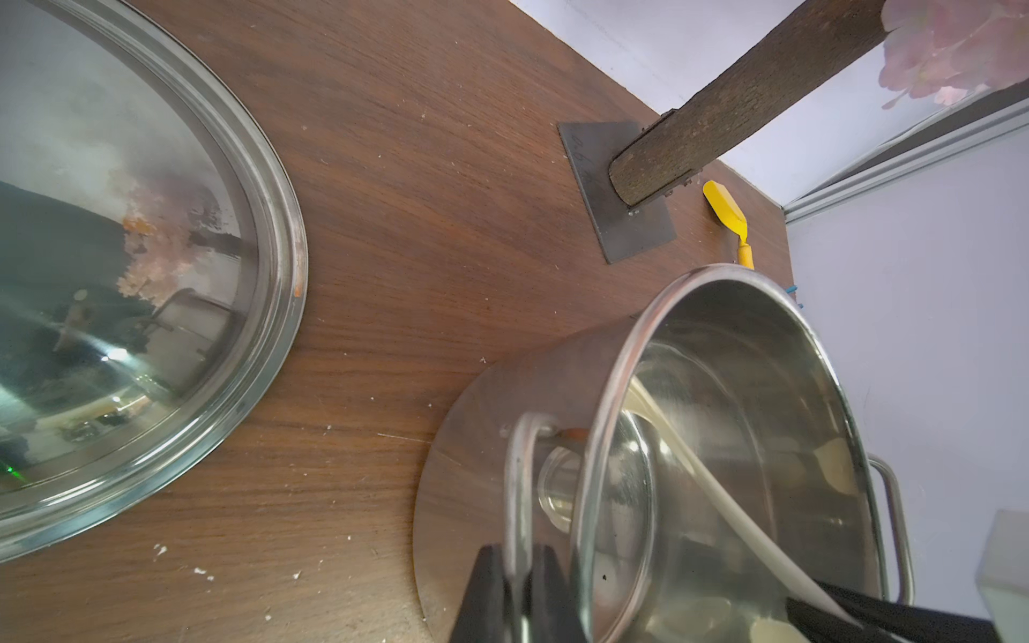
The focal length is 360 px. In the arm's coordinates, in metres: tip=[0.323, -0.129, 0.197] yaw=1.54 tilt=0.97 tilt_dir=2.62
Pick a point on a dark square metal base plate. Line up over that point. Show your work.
Dark square metal base plate: pixel (634, 233)
Where the gripper would land: (362, 505)
Offset right in the image ≈ 0.259 m
Offset up in the image ≈ 0.265 m
Image right, in the arm's axes = (cos(yaw), sin(yaw)) = (cos(1.54), sin(1.54)) = (0.031, 1.000)
Image up, in the arm's axes = (-sin(yaw), cos(yaw)) = (-1.000, 0.031)
Move = offset right × image right + offset up × image up = 0.259 × (0.031, 1.000) + 0.265 × (-1.000, 0.031) = (-0.257, 0.267) m
New position = tip + move = (0.323, -0.129) + (-0.257, 0.267) = (0.066, 0.138) m
Length of the move = √((-0.257)² + 0.267²) = 0.371 m
Lined up before moving (within 0.02 m)? 0.371 ≥ 0.02, so no
